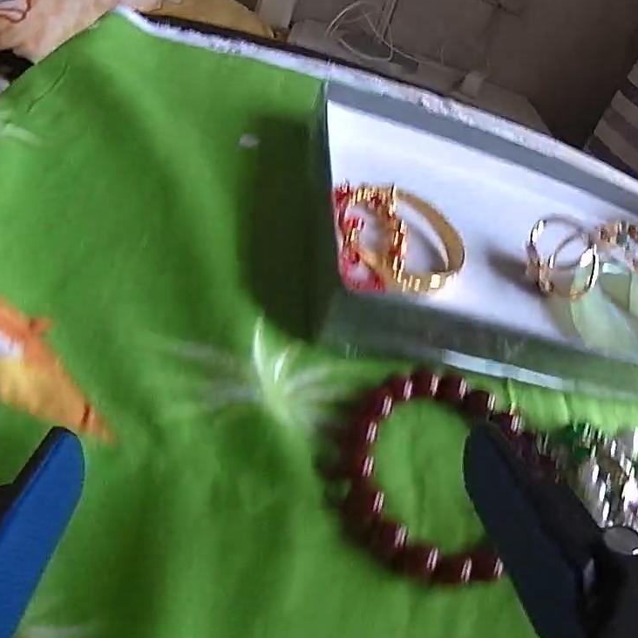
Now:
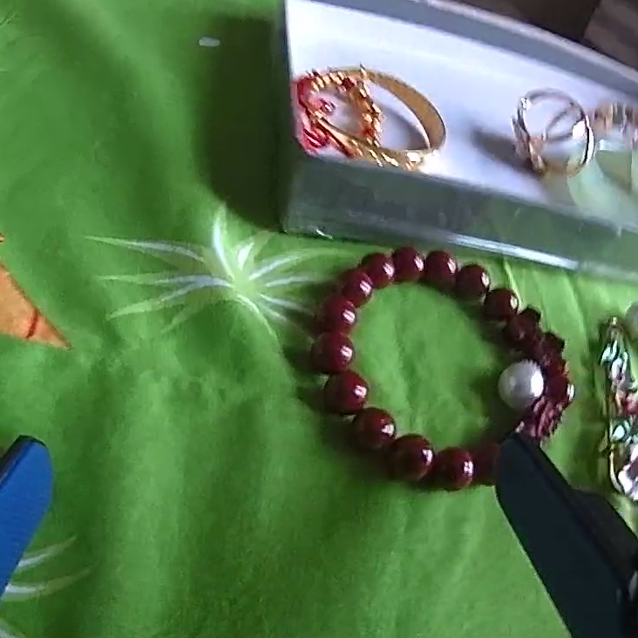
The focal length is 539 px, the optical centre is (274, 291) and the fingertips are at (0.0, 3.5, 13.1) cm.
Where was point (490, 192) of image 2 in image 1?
[501, 323]
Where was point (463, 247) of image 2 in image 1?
[473, 370]
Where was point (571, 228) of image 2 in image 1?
[570, 354]
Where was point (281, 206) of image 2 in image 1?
[315, 322]
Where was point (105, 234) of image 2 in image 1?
[152, 334]
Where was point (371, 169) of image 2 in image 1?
[398, 297]
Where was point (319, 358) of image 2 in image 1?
[343, 466]
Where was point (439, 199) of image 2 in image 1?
[456, 326]
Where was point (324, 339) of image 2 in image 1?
[348, 450]
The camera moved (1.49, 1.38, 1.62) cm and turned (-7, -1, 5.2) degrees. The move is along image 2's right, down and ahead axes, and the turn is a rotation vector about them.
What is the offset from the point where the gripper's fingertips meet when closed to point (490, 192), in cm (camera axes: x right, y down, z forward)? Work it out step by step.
Match in image 1: (501, 323)
Lens distortion: too large to triangulate
Depth ≈ 15.6 cm
Right of the camera ≈ 6.7 cm
Down from the camera ≈ -3.1 cm
Offset = (right, down, depth) - fingertips = (6.7, -3.1, 15.6) - (0.0, 3.5, 13.1) = (6.7, -6.6, 2.5) cm
Between the fingers? no
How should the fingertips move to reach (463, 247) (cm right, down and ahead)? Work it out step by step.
Match in image 1: (473, 370)
Lens distortion: too large to triangulate
Depth ≈ 17.5 cm
Right of the camera ≈ 6.4 cm
Down from the camera ≈ -1.5 cm
Offset = (right, down, depth) - fingertips = (6.4, -1.5, 17.5) - (0.0, 3.5, 13.1) = (6.4, -5.0, 4.4) cm
Between the fingers? no
